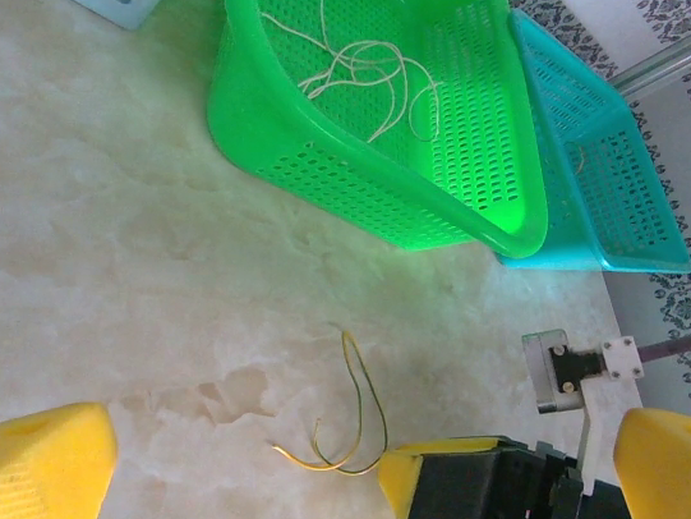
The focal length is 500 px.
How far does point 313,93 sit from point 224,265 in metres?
0.16

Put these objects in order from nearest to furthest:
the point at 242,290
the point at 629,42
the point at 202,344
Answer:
the point at 202,344, the point at 242,290, the point at 629,42

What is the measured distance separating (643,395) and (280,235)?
2.099 feet

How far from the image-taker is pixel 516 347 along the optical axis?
1.522 feet

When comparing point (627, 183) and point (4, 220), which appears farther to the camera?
point (627, 183)

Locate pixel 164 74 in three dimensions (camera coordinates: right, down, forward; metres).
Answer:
(-0.106, -0.108, 0.293)

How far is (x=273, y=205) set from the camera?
31.9 centimetres

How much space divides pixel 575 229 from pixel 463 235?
0.14m

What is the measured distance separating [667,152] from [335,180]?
2.191ft

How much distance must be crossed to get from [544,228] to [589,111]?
411 millimetres

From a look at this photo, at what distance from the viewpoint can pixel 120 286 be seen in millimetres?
237

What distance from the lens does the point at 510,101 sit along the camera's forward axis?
411 mm

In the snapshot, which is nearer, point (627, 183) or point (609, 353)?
point (609, 353)

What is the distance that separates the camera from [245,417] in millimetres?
258

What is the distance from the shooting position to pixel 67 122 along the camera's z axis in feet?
0.80

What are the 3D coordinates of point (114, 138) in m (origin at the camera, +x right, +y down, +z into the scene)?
(-0.119, -0.062, 0.259)

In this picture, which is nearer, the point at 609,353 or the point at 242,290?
the point at 609,353

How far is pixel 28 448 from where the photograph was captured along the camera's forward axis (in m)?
0.07

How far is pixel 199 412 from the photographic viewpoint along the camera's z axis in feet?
0.80

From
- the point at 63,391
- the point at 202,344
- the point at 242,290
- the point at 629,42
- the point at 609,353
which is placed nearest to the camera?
the point at 63,391

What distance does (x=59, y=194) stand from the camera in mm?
232

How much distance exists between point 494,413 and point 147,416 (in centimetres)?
28.2

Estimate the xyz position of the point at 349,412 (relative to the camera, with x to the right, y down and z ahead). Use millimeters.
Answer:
(2, 92, 305)
